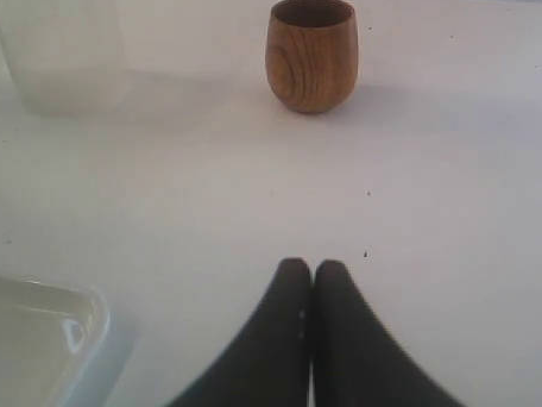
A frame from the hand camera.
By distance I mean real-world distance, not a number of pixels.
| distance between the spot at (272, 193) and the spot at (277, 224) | 3.4 cm. |
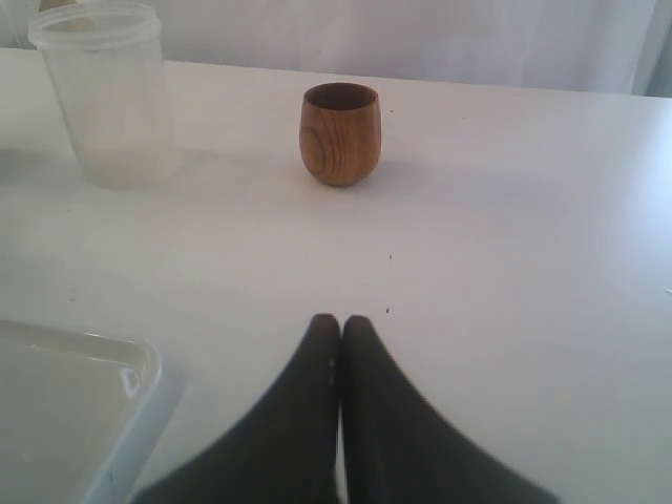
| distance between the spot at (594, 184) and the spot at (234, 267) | 35.7 cm. |
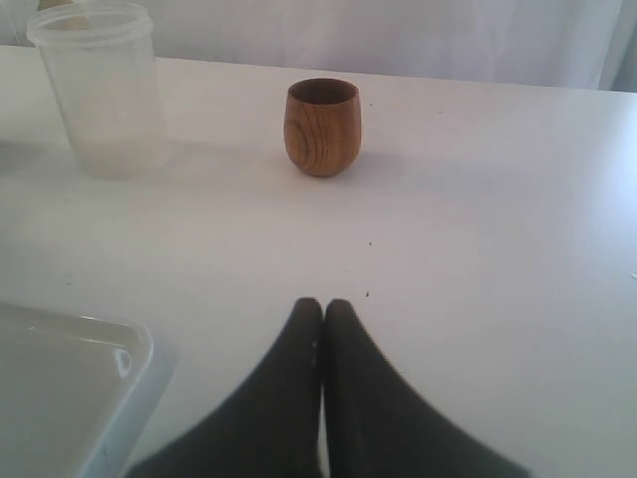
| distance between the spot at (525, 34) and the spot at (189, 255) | 59.5 cm. |
